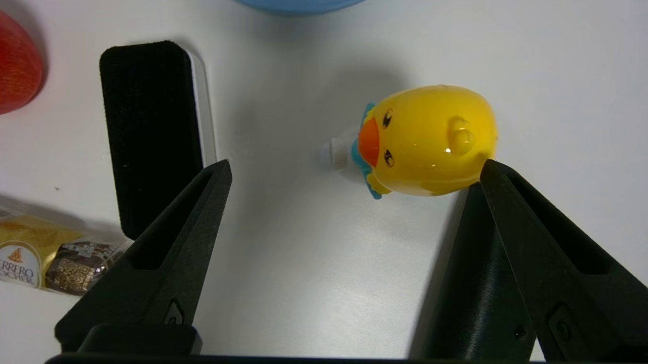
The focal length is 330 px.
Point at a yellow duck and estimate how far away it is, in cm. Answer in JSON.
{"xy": [423, 147], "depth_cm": 13.0}
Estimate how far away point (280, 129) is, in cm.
24.2
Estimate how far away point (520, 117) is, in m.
0.247
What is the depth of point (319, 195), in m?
0.243
